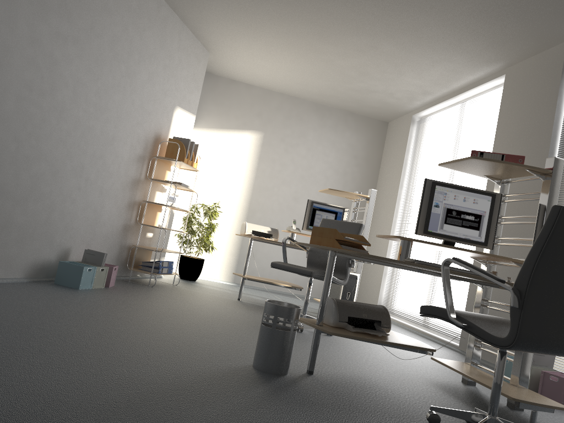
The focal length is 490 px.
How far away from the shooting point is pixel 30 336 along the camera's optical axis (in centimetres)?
242

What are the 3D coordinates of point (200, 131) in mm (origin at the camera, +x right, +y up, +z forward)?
(-1201, 1168, 7170)

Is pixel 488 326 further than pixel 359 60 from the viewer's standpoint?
No

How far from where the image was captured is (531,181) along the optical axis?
14.5 ft

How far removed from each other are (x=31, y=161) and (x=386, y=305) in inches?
189

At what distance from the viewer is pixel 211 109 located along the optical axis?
7.22 metres

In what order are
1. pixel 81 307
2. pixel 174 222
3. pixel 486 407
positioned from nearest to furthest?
pixel 486 407
pixel 81 307
pixel 174 222

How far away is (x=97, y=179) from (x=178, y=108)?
1.66 metres

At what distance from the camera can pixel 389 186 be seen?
7340 mm

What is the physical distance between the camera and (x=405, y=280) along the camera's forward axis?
21.8 feet

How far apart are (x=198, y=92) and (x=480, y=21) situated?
137 inches

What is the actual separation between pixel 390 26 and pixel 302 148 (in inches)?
118

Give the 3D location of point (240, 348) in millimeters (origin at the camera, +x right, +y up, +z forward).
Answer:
(-262, -866, 3077)

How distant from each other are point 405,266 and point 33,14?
315 cm

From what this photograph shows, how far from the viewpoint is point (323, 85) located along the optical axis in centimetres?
678

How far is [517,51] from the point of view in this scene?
4.74 meters

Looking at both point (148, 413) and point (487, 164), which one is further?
point (487, 164)

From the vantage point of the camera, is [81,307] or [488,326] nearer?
[488,326]

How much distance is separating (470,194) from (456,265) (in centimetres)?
238

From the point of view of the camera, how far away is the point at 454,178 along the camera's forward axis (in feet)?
19.1

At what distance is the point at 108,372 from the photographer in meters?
2.11

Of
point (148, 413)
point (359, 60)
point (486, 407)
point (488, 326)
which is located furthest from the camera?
point (359, 60)

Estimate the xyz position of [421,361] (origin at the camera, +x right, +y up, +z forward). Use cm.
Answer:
(113, -121, 397)
